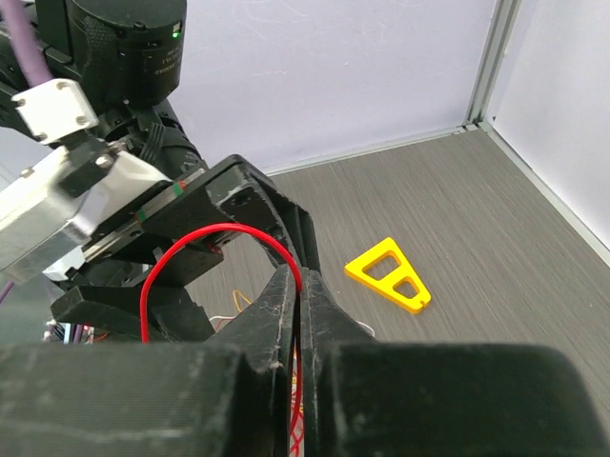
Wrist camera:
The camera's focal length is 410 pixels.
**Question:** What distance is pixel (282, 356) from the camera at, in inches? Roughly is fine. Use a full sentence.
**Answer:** The range from the camera to pixel (282, 356) is 3 in.

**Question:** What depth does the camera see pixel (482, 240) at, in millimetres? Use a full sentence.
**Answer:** In this image, the depth of pixel (482, 240) is roughly 680 mm.

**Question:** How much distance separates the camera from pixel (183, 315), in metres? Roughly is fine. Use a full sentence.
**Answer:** Looking through the camera, pixel (183, 315) is about 0.27 m away.

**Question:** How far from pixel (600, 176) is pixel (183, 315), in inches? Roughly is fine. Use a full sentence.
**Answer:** The estimated distance from pixel (600, 176) to pixel (183, 315) is 27 in.

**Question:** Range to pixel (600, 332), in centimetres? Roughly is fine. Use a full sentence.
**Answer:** Pixel (600, 332) appears at a camera distance of 56 cm.

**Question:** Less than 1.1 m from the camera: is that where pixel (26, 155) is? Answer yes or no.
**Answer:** Yes.

